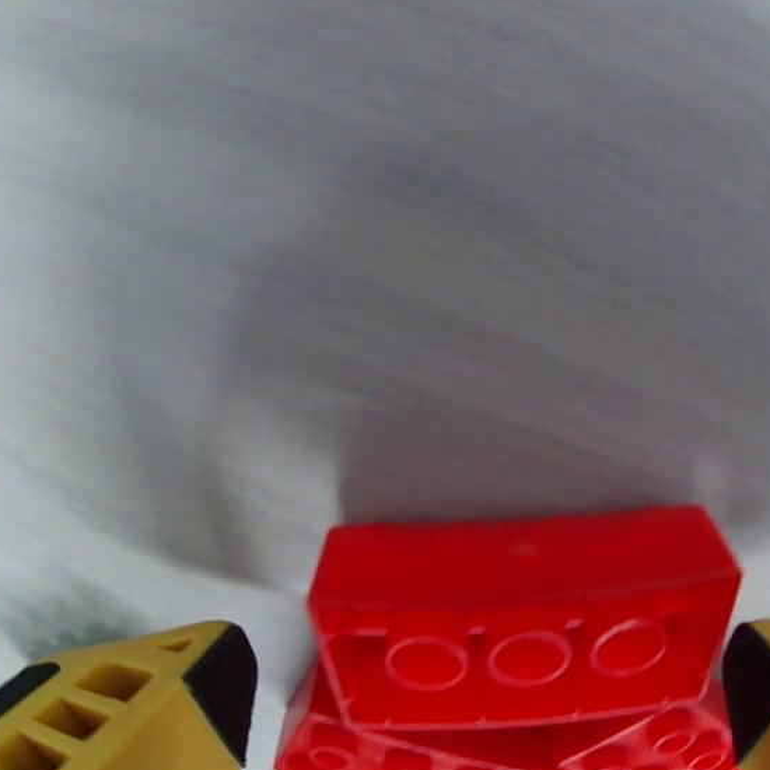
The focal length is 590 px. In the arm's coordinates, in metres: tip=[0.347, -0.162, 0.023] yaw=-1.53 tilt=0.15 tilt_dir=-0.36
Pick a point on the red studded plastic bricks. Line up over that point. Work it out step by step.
Red studded plastic bricks: at (524, 604)
Going straight down, the gripper lands at: (487, 673)
Error right in the image ≈ 0.005 m
Error up in the image ≈ 0.022 m
Image right, in the arm's axes = (cos(yaw), sin(yaw)) = (cos(-1.53), sin(-1.53)) = (0.041, -0.999)
Image up, in the arm's axes = (-sin(yaw), cos(yaw)) = (0.999, 0.041)
Move = error right × image right + error up × image up = 0.005 × (0.041, -0.999) + 0.022 × (0.999, 0.041) = (0.022, -0.004) m
Target = tip + move = (0.347, -0.162) + (0.022, -0.004) = (0.369, -0.166) m
Length of the move = √(0.022² + (-0.004)²) = 0.022 m
Lined up to begin with (within 0.02 m)? 0.022 ≥ 0.02, so no
